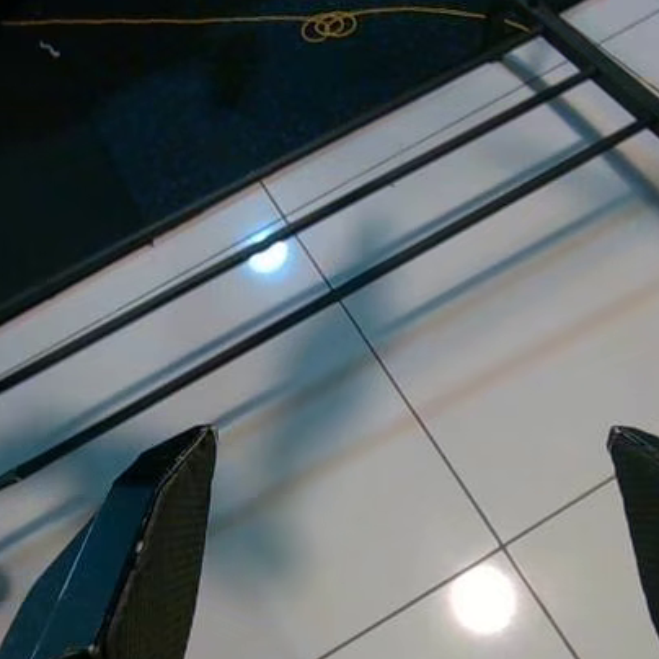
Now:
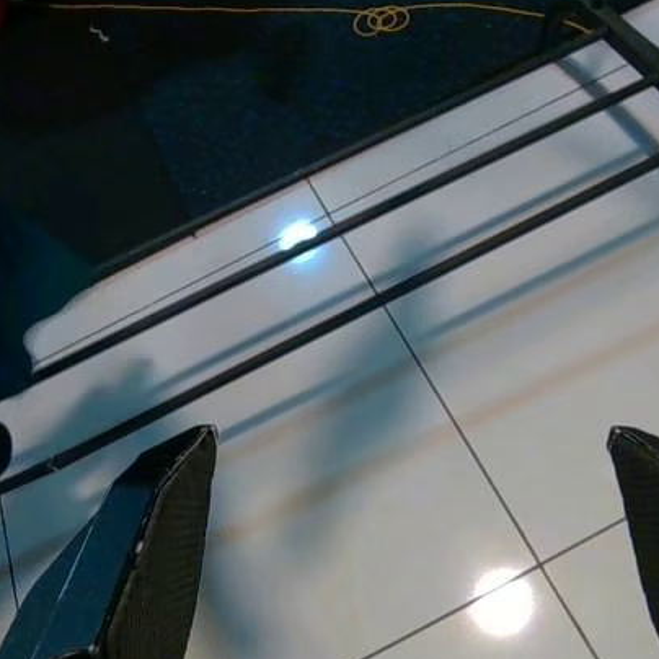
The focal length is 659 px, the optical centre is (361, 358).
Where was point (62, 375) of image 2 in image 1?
[20, 387]
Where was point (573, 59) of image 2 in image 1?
[514, 56]
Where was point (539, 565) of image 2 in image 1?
[501, 547]
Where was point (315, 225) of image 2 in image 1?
[271, 228]
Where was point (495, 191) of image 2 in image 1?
[445, 187]
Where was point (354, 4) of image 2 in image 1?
[302, 11]
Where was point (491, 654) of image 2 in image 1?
[459, 636]
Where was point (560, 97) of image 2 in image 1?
[506, 93]
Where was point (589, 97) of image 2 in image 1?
[532, 91]
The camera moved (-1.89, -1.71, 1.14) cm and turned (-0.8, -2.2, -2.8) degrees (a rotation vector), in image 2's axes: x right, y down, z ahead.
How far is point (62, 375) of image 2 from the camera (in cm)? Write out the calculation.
Match in image 1: (20, 387)
Lens distortion: small
With the camera's turn undone = (20, 387) rotated by (0.8, 2.2, 2.8) degrees = (51, 362)
Disparity in y = 362 - 375 = -13 px
Pixels from centre = 362 - 358 = 4 px
Depth = (focal length * move down - pixels from centre * move ahead) / disparity = (659 * (-1.71) - 4 * 1.14) / (-13) = (-1126.89 - 4.56) / (-13) = -1131.45 / (-13) = 87.0 cm
